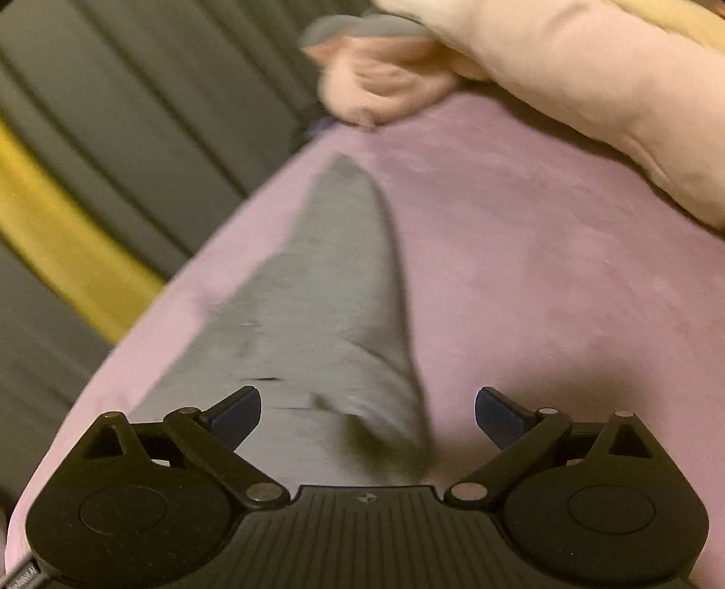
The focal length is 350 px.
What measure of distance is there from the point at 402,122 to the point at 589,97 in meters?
0.309

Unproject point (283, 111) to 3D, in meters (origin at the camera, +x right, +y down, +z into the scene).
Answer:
(-0.312, -0.725, 1.213)

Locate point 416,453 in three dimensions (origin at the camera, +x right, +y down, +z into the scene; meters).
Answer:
(0.032, 0.094, 0.189)

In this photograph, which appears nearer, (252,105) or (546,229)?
(546,229)

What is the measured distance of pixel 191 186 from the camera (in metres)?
1.106

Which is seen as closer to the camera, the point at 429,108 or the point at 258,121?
the point at 429,108

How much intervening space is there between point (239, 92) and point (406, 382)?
1275 millimetres

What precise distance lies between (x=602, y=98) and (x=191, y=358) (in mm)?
457

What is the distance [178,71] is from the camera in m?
0.904

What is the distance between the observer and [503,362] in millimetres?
198

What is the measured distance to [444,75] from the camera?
426 millimetres

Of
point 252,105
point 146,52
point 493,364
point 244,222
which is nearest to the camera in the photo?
point 493,364

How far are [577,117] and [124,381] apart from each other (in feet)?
2.082

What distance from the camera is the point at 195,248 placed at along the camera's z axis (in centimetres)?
119.4

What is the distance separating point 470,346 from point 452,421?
5.1 cm

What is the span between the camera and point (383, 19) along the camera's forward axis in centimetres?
36.1

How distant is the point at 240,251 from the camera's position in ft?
1.474

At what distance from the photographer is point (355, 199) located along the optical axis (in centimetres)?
38.7

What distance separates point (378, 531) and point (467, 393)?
6.48 inches

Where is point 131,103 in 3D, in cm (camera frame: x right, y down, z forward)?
(-77.3, -65.2, 84.7)

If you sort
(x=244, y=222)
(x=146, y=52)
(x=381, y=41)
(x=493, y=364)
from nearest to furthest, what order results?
1. (x=493, y=364)
2. (x=381, y=41)
3. (x=244, y=222)
4. (x=146, y=52)

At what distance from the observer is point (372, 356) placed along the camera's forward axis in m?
0.239

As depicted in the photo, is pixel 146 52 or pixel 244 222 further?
pixel 146 52
